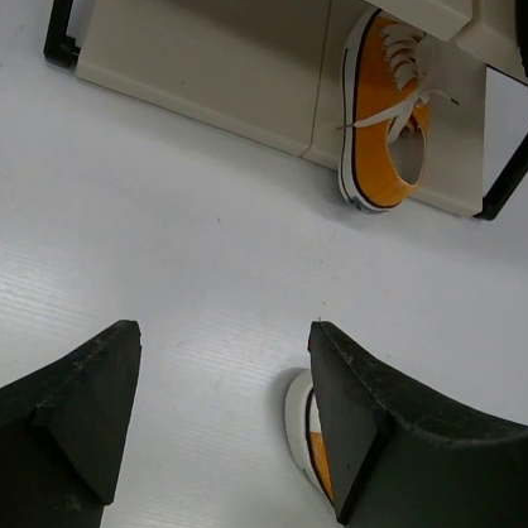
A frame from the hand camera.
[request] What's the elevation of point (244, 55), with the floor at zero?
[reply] about 0.027 m
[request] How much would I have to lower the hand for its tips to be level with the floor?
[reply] about 0.289 m
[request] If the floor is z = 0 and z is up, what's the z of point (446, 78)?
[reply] about 0.026 m
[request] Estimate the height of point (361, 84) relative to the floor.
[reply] about 0.058 m
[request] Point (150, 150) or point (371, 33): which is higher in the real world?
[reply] point (371, 33)
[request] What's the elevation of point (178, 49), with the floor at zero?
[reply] about 0.028 m
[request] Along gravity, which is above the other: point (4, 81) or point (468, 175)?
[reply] point (468, 175)
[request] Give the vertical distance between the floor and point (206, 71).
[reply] about 0.028 m
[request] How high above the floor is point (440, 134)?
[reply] about 0.027 m
